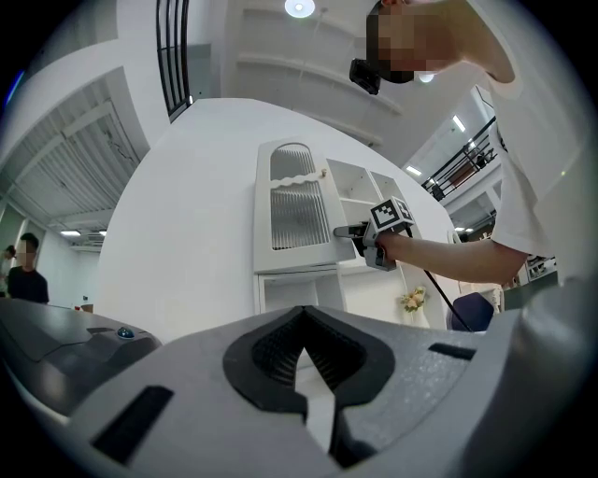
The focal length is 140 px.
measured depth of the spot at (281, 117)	56.1 inches
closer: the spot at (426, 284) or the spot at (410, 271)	The spot at (426, 284)
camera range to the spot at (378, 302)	29.7 inches
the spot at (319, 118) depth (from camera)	161.2 inches
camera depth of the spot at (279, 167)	22.4 inches
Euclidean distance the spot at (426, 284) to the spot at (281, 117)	86.5 inches
